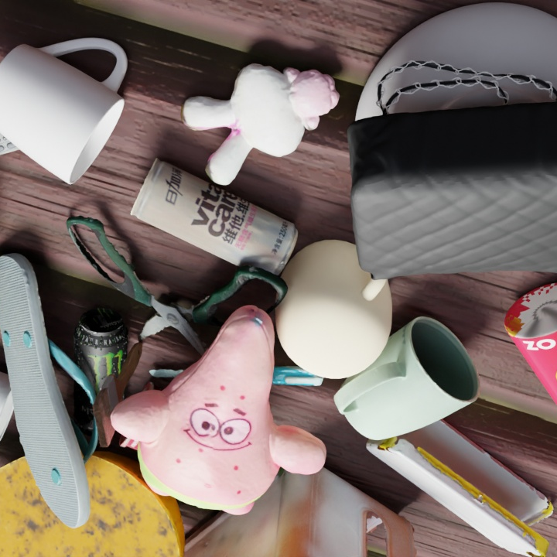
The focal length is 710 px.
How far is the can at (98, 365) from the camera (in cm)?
71.7
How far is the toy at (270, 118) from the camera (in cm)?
55.9
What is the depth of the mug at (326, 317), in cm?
59.8
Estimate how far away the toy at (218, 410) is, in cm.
62.0
